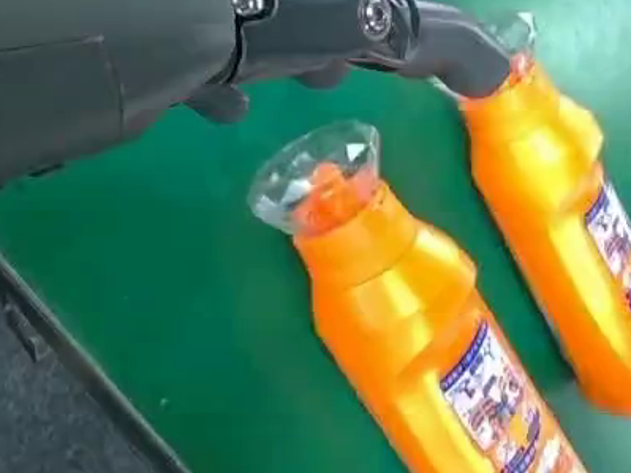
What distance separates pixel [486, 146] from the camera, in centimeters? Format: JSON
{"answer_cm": 36.6}

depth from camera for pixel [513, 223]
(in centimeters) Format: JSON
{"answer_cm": 38.1}

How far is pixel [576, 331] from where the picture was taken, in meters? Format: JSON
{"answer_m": 0.408}

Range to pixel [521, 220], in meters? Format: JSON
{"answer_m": 0.375}

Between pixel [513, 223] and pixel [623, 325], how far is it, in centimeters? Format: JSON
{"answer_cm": 9.6}

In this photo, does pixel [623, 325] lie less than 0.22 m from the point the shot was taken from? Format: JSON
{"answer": false}

